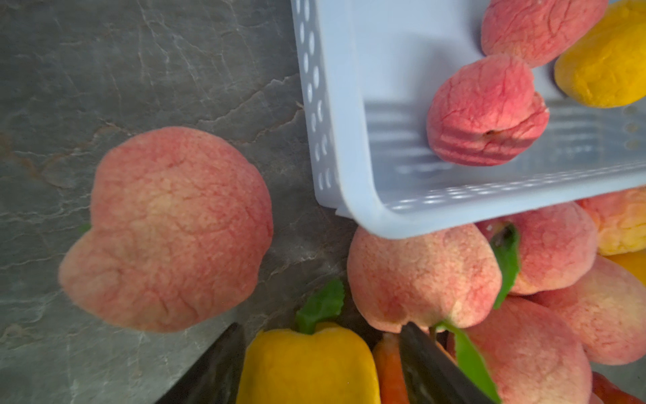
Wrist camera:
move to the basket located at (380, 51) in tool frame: 4.1 cm to the right, 10.6 cm up, 12.3 cm forward
